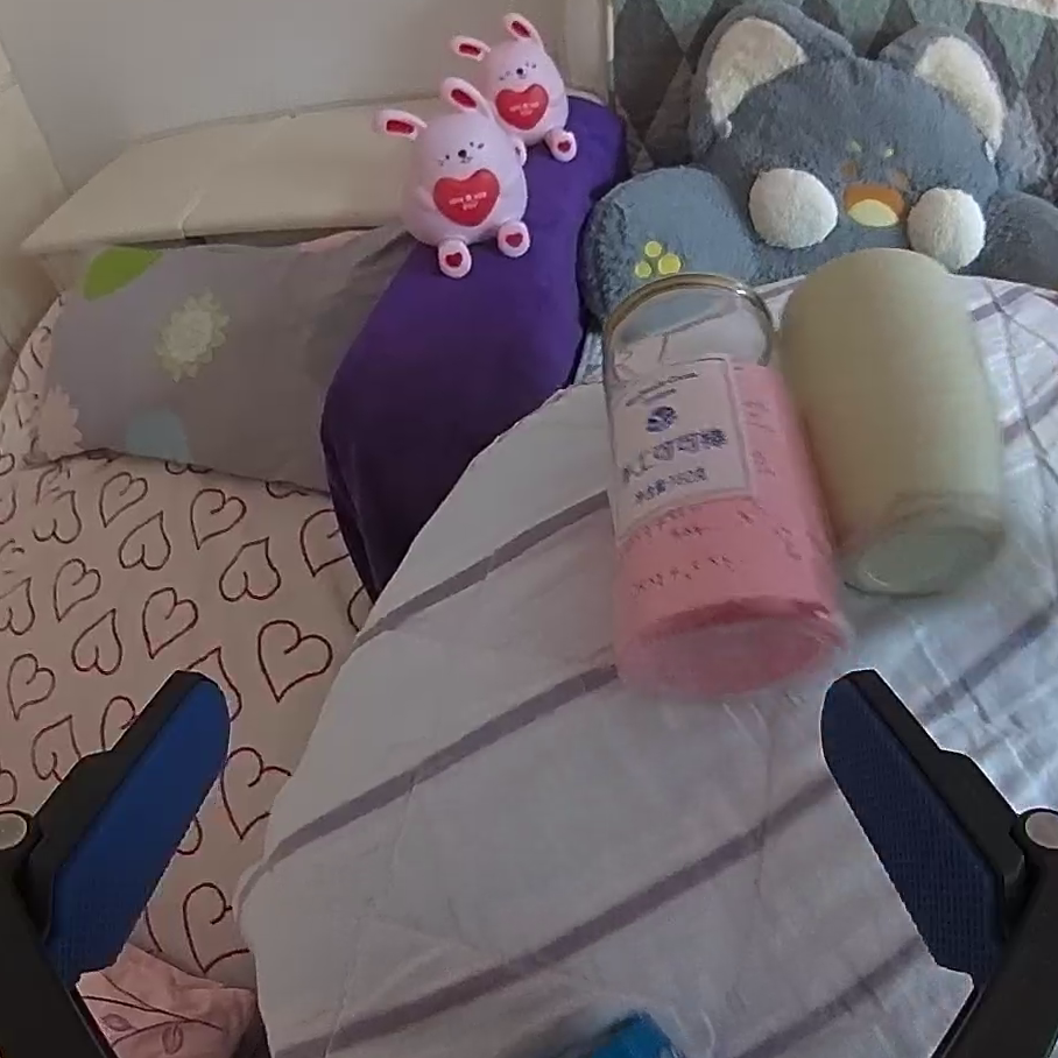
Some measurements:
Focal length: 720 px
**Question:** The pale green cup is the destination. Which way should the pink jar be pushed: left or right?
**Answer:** Right.

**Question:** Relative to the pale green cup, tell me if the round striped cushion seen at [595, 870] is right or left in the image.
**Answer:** Left.

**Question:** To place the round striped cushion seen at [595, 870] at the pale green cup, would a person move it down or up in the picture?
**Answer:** Up.

